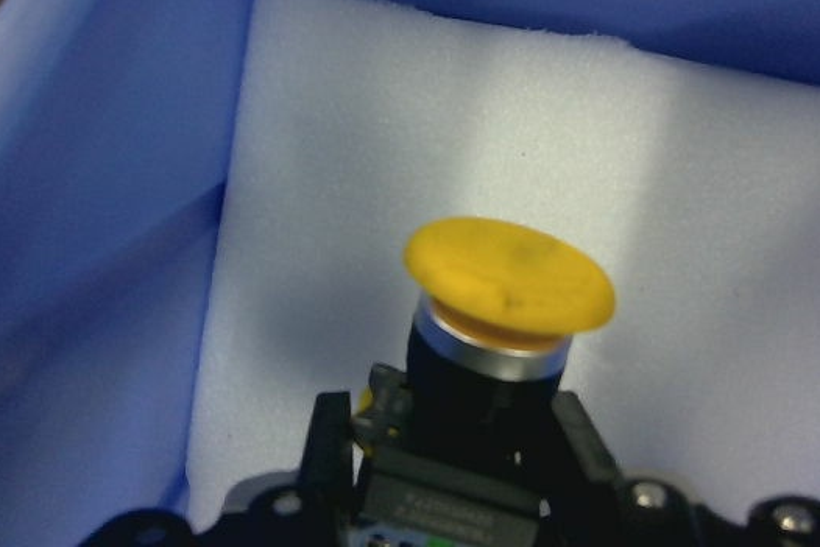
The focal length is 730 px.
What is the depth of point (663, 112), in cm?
17.5
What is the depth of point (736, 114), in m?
0.174
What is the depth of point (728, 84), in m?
0.173
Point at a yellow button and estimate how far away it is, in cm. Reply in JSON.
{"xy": [502, 281], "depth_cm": 13.9}
